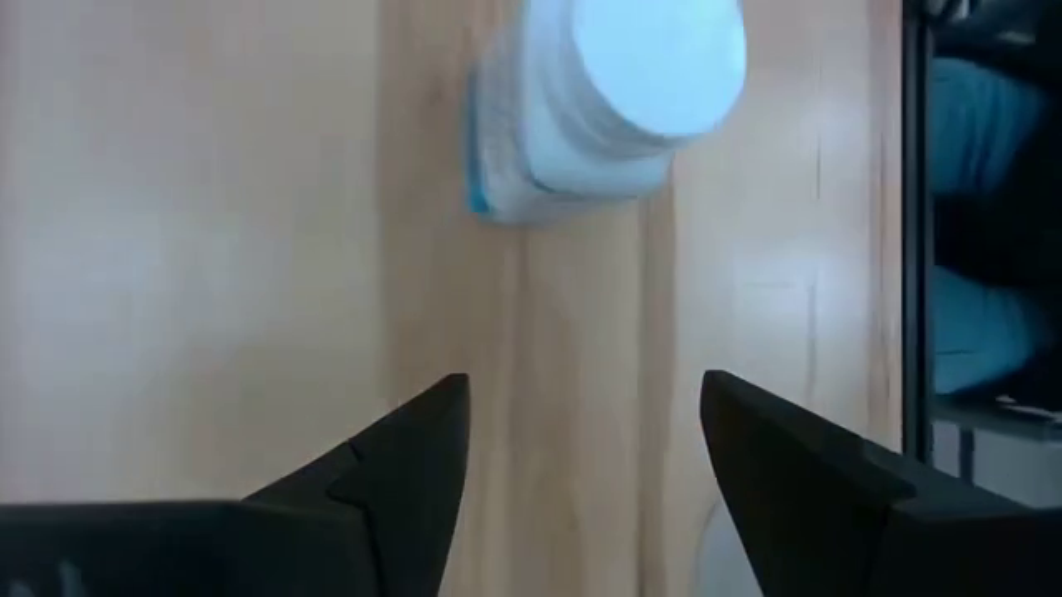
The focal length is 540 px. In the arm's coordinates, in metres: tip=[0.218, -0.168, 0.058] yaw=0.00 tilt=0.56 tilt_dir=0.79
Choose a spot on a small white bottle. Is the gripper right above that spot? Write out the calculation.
Small white bottle: pixel (609, 77)
Going straight down, the gripper lands at: (479, 371)
Offset right in the picture ≈ -0.004 m
Offset up in the picture ≈ 0.059 m
Picture right, in the arm's axes = (cos(yaw), sin(yaw)) = (cos(0.00), sin(0.00)) = (1.000, 0.000)
Picture up, in the arm's axes = (-sin(yaw), cos(yaw)) = (0.000, 1.000)
Move = offset right * picture right + offset up * picture up = -0.004 * (1.000, 0.000) + 0.059 * (0.000, 1.000) = (-0.004, 0.059) m
Goal = tip + move = (0.218, -0.168) + (-0.004, 0.059) = (0.214, -0.109) m
Length of the move = sqrt((-0.004)^2 + 0.059^2) = 0.059 m
Lined up (within 0.02 m)? 0.059 >= 0.02, so no
